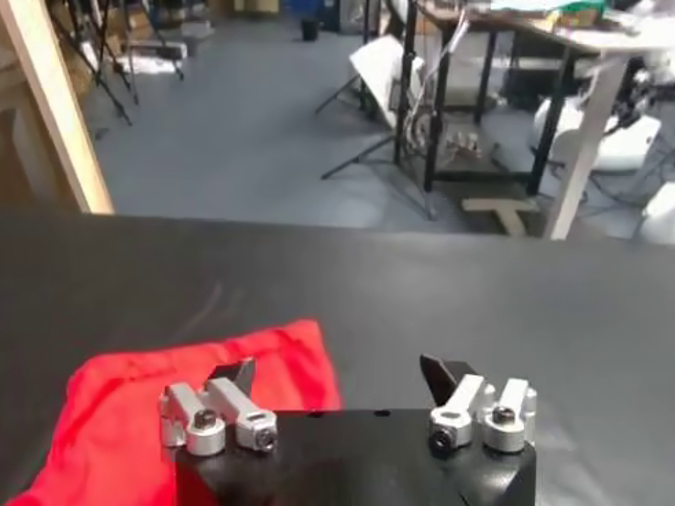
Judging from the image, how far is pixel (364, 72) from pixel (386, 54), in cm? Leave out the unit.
27.8
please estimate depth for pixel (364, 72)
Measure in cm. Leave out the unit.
275.4
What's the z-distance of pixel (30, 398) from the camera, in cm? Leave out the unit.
24.0
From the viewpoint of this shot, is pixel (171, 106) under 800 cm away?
yes
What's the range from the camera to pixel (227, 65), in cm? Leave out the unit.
418.8
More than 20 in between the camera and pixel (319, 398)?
no
